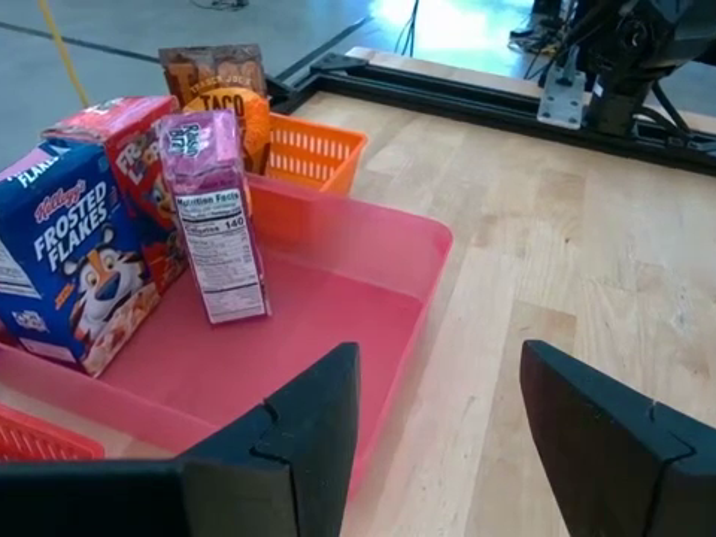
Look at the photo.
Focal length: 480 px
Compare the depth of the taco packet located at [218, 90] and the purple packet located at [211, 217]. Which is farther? the taco packet
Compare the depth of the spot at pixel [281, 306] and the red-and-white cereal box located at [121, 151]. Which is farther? the spot at pixel [281, 306]
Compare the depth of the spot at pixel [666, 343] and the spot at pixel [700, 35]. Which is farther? the spot at pixel [700, 35]
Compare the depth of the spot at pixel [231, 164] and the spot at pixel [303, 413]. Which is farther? the spot at pixel [231, 164]
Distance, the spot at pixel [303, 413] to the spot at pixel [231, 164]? 8 inches
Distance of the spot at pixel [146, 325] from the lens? 13 inches
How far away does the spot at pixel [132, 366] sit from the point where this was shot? 12 inches
